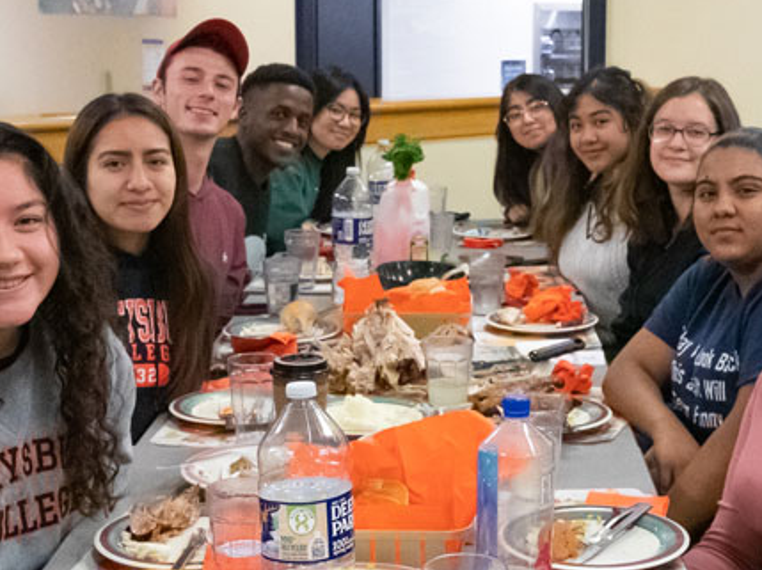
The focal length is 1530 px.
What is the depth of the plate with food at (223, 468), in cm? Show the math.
Edges: (181, 475), (256, 456)
Physical size ~ 13.0 cm
Size in pixels = sqrt((256 - 181)**2 + (475 - 456)**2) = 77 px
Distance = focal length * physical size / size in pixels = 1530 * 13.0 / 77 = 258.3 cm
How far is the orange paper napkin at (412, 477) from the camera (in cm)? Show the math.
Edges: (349, 468), (476, 468)
Physical size ~ 17.8 cm
Size in pixels = 476 - 349 = 127 px
Distance = focal length * physical size / size in pixels = 1530 * 17.8 / 127 = 214.4 cm
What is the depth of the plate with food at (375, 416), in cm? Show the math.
Edges: (327, 412), (424, 412)
Physical size ~ 18.3 cm
Size in pixels = 424 - 327 = 97 px
Distance = focal length * physical size / size in pixels = 1530 * 18.3 / 97 = 288.6 cm
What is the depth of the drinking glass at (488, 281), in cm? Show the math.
Edges: (486, 248), (486, 316)
Physical size ~ 18.4 cm
Size in pixels = 316 - 248 = 68 px
Distance = focal length * physical size / size in pixels = 1530 * 18.4 / 68 = 414.0 cm
